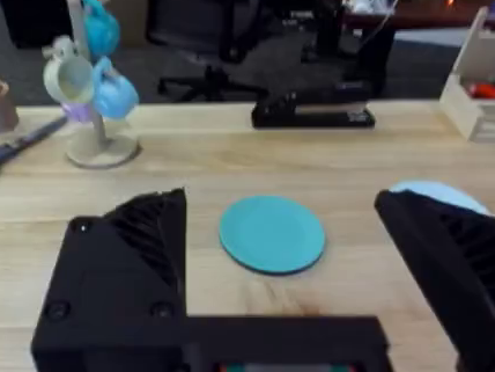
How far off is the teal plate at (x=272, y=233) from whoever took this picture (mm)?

467 mm

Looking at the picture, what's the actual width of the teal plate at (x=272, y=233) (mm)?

116 mm

